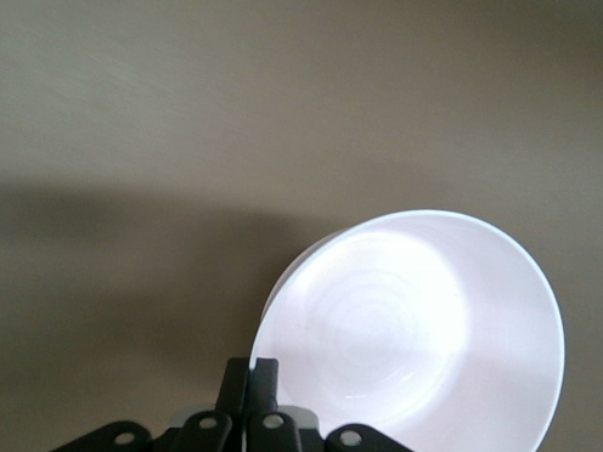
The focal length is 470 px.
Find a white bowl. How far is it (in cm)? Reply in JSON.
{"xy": [413, 327], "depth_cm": 20.3}
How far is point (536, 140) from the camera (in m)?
0.35
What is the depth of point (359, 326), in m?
0.20
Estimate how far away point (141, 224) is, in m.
0.27
